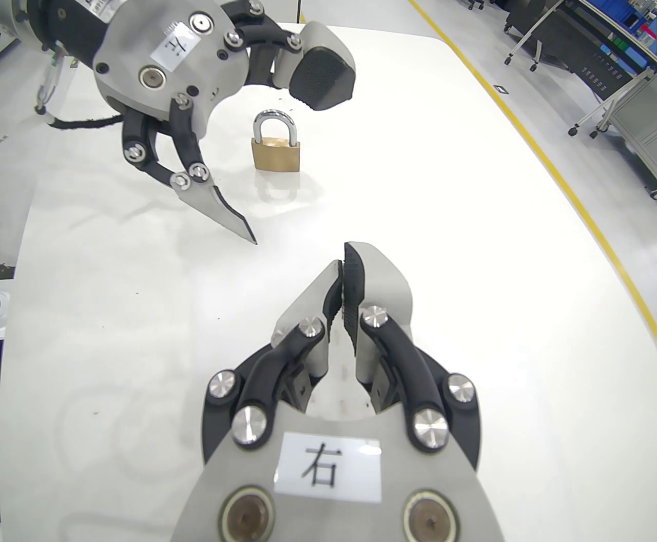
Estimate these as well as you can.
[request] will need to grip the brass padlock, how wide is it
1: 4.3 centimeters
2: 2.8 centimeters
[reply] 1: 4.3 centimeters
